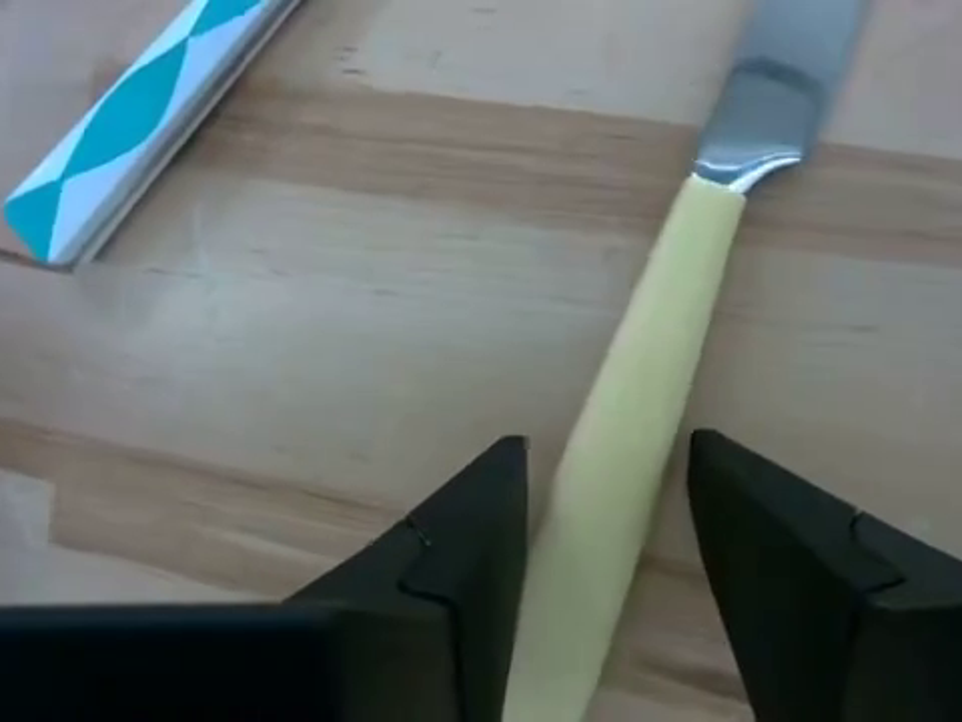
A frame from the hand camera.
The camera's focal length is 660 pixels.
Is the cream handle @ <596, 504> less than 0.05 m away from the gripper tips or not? Yes
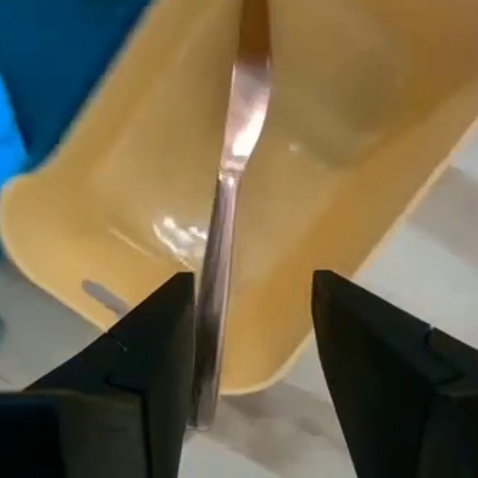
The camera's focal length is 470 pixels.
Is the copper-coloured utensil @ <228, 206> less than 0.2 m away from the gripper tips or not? Yes
